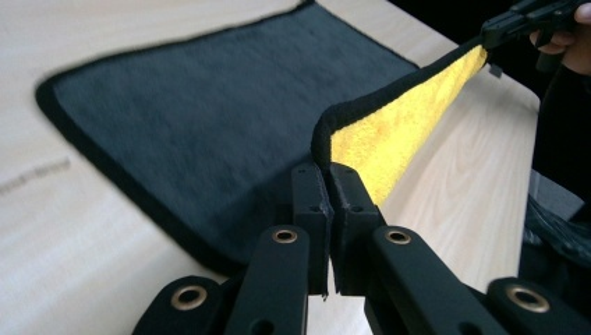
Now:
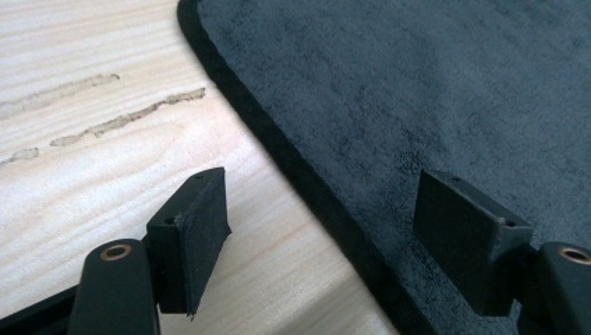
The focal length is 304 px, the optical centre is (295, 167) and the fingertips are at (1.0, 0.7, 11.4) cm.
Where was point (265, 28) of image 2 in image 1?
[116, 103]
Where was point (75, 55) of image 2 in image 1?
out of view
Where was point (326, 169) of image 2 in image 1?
[171, 200]
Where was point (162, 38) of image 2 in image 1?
[22, 119]
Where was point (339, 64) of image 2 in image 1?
[176, 124]
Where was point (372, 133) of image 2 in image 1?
[203, 170]
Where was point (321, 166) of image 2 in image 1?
[168, 200]
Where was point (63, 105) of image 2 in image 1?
out of view
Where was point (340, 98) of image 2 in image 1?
[177, 148]
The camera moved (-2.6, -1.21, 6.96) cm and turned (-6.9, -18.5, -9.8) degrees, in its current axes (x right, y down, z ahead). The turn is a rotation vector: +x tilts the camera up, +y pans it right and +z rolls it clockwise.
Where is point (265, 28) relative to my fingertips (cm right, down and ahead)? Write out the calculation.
Same point in image 1: (116, 103)
Lens distortion: small
With the camera's turn undone = (116, 103) rotated by (6.9, 18.5, 9.8) degrees = (241, 54)
Disparity in y = 54 - 28 = 26 px
Pixels from centre = 54 - 167 = -113 px
Depth = (focal length * move down - pixels from centre * move ahead) / disparity = (304 * (-1.21) - (-113) * 6.96) / 26 = (-367.84 - (-786.48)) / 26 = 418.64 / 26 = 16.1 cm
Right of the camera = (x - centre x) * depth / focal length = (265 - 295) * 16.1 / 304 = -1.6 cm
Down from the camera = (y - centre y) * depth / focal length = (28 - 167) * 16.1 / 304 = -7.4 cm
Offset = (right, down, depth) - fingertips = (-1.6, -7.4, 16.1) - (1.0, 0.7, 11.4) = (-2.6, -8.1, 4.7) cm
Between the fingers? no
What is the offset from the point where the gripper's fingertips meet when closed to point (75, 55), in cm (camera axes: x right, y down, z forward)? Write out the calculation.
Same point in image 1: out of view, so can't triangulate
Depth ≈ 13.3 cm
Right of the camera = (x - centre x) * depth / focal length = (75 - 295) * 13.3 / 304 = -9.6 cm
Down from the camera = (y - centre y) * depth / focal length = (55 - 167) * 13.3 / 304 = -4.9 cm
Offset = (right, down, depth) - fingertips = (-9.6, -4.9, 13.3) - (1.0, 0.7, 11.4) = (-10.6, -5.6, 1.9) cm
Between the fingers? no
